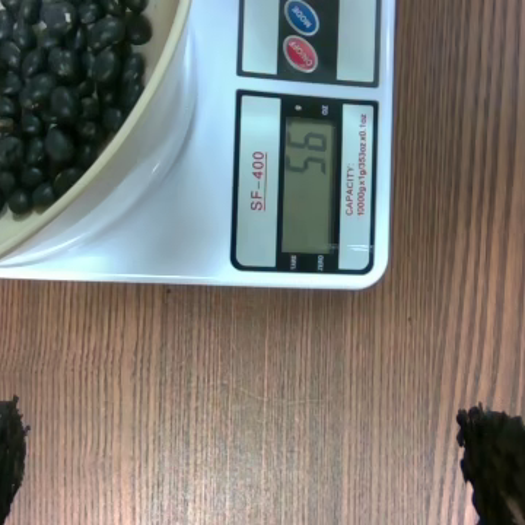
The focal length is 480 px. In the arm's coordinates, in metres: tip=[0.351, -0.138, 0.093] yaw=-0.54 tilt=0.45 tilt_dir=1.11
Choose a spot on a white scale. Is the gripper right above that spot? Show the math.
White scale: at (248, 206)
Where the gripper would land: (261, 343)
Offset right in the image ≈ -0.005 m
Offset up in the image ≈ 0.054 m
Image right, in the arm's axes = (cos(yaw), sin(yaw)) = (cos(-0.54), sin(-0.54)) = (0.858, -0.514)
Image up, in the arm's axes = (-sin(yaw), cos(yaw)) = (0.514, 0.858)
Move = offset right × image right + offset up × image up = -0.005 × (0.858, -0.514) + 0.054 × (0.514, 0.858) = (0.023, 0.049) m
New position = tip + move = (0.351, -0.138) + (0.023, 0.049) = (0.374, -0.089) m
Distance to move = √(0.023² + 0.049²) = 0.054 m
Lined up (within 0.02 m)? 0.054 ≥ 0.02, so no
